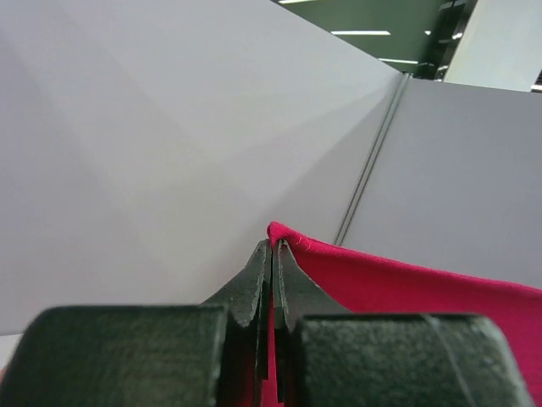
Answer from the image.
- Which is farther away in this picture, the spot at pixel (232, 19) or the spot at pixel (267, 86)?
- the spot at pixel (267, 86)
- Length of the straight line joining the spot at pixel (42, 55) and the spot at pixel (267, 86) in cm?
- 49 cm
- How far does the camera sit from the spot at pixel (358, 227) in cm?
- 121 cm
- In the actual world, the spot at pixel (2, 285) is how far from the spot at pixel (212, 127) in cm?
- 60 cm
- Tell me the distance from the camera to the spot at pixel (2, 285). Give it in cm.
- 74 cm
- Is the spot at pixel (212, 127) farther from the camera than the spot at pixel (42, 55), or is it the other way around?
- the spot at pixel (212, 127)
